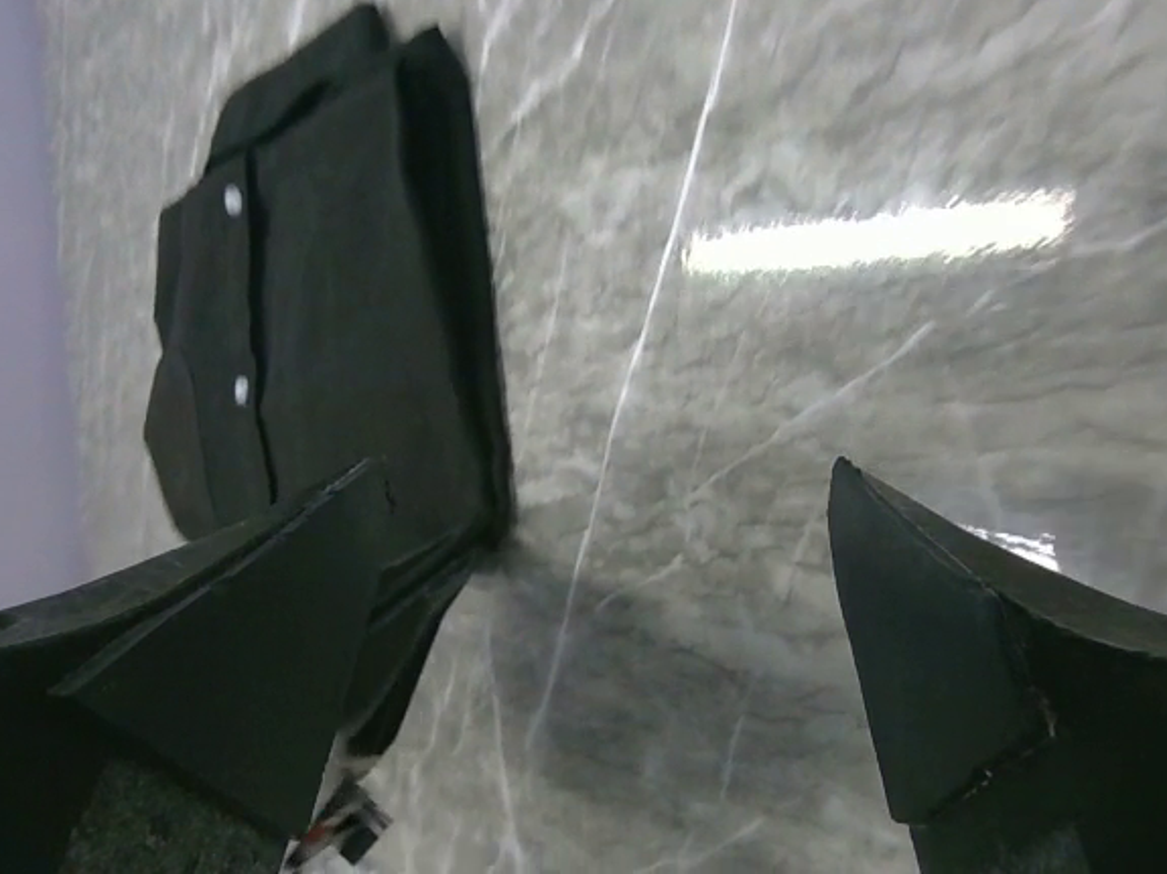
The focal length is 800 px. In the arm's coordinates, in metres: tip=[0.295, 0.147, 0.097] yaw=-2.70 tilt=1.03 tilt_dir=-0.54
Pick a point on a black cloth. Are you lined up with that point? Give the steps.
Black cloth: at (325, 307)
Where the gripper would land if lowered vertically: (834, 435)
Offset right in the picture ~ -0.209 m
Offset up in the picture ~ 0.036 m
Picture right, in the arm's axes = (cos(yaw), sin(yaw)) = (cos(-2.70), sin(-2.70)) = (-0.904, -0.427)
Picture up, in the arm's axes = (-sin(yaw), cos(yaw)) = (0.427, -0.904)
Move = offset right * picture right + offset up * picture up = -0.209 * (-0.904, -0.427) + 0.036 * (0.427, -0.904) = (0.204, 0.057) m
New position = tip + move = (0.295, 0.147) + (0.204, 0.057) = (0.499, 0.204) m
Distance to move = sqrt(0.204**2 + 0.057**2) = 0.212 m
Lined up (within 0.02 m)? 0.212 >= 0.02, so no
